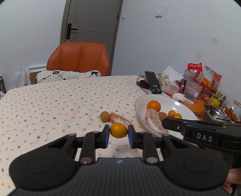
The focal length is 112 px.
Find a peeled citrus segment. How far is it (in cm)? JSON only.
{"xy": [120, 119], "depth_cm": 26.6}
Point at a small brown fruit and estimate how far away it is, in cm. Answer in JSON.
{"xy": [104, 116], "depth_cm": 27.2}
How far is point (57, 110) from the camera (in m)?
0.28
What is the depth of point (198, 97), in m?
0.57
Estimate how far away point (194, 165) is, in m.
0.04
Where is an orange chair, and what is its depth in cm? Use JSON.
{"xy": [79, 59], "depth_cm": 76.9}
